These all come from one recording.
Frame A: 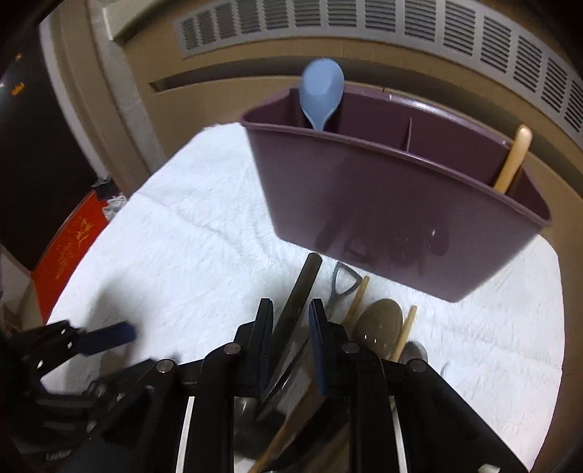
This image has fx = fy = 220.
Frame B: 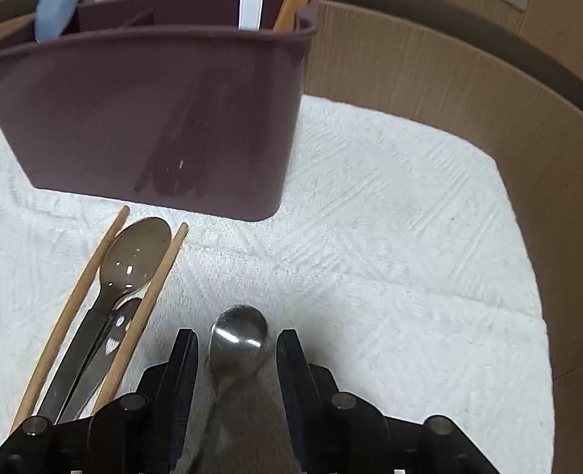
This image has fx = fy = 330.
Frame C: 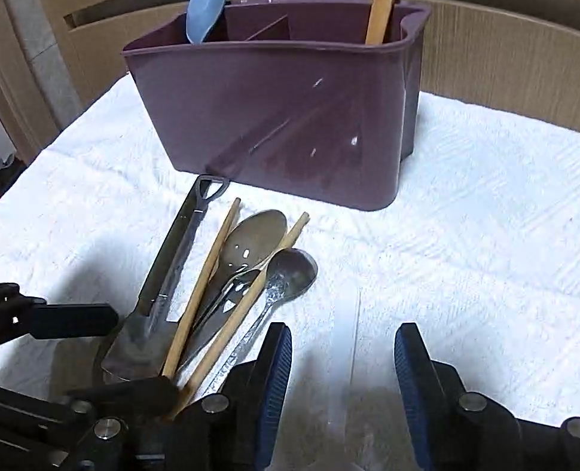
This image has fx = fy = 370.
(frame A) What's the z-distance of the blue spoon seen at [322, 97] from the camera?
The camera is 13.2 centimetres from the blue spoon seen at [322, 97].

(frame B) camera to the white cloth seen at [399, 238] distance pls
It's 18.7 centimetres away.

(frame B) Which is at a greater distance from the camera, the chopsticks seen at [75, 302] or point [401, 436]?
The chopsticks seen at [75, 302] is further away.

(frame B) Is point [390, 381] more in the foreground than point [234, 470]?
no

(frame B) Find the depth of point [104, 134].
Roughly 13.6 centimetres from the viewpoint.

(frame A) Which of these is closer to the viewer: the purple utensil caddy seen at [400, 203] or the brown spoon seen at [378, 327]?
The purple utensil caddy sits closer.

